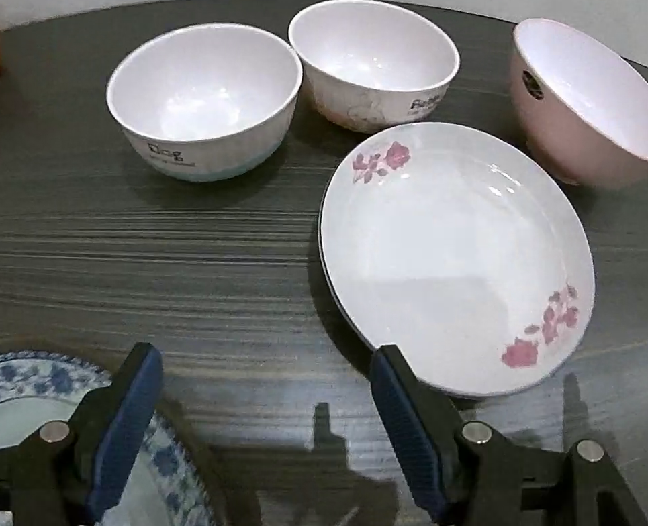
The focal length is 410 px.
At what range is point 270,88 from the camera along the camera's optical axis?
236 millimetres

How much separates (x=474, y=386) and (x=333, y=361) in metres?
0.07

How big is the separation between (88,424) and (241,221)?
168 millimetres

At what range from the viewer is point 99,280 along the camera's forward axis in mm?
205

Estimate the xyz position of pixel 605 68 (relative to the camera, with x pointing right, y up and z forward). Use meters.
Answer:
(0.237, 0.150, 0.254)

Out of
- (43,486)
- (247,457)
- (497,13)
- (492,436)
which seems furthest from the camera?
(497,13)

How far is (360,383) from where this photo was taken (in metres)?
0.20

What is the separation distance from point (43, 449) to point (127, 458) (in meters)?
0.02

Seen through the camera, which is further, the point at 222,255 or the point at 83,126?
the point at 83,126

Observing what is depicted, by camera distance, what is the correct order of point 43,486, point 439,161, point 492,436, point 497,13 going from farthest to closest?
point 497,13 > point 439,161 > point 492,436 > point 43,486

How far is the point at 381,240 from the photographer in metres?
0.22

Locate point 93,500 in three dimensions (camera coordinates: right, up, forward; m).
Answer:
(-0.040, -0.045, 0.058)

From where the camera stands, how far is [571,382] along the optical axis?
0.20m

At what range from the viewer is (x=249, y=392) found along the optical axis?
0.19 meters

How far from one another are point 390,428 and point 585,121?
7.73 inches

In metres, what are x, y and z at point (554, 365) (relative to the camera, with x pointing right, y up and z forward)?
(0.117, -0.052, 0.181)

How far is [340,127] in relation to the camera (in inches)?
10.63

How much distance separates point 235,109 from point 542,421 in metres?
0.26

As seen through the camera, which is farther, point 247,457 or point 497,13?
point 497,13

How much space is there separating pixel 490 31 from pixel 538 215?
250 millimetres

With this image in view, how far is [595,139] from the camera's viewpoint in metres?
0.19

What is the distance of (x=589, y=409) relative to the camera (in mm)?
194

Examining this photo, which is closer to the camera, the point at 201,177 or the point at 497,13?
the point at 201,177
